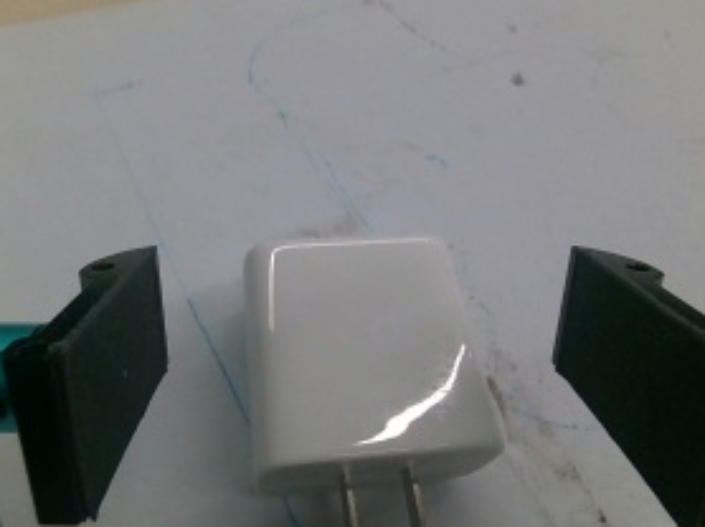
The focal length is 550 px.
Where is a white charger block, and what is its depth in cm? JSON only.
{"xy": [371, 358], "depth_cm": 11.1}
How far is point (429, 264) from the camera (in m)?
0.125
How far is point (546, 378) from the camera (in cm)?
13.9
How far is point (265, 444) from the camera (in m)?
0.101
